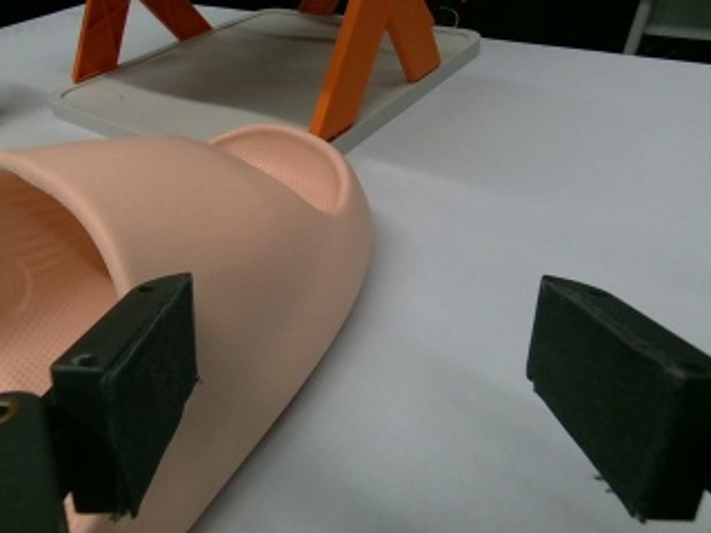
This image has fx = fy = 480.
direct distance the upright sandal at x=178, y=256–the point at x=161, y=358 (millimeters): 44
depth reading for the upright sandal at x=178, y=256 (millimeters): 114
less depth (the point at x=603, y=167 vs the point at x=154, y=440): point at x=154, y=440
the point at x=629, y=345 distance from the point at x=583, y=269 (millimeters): 138
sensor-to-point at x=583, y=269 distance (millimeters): 203
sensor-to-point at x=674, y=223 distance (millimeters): 224
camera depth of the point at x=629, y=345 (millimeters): 75
